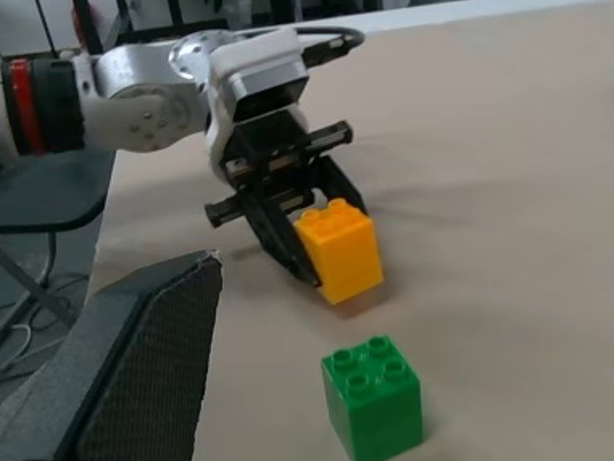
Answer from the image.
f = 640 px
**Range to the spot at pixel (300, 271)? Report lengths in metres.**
0.334 m

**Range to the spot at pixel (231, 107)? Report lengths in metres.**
0.321 m

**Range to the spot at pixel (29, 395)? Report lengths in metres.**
0.066 m

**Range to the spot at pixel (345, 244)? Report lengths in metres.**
0.313 m

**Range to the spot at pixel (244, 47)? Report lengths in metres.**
0.319 m

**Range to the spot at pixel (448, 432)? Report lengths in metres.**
0.261 m

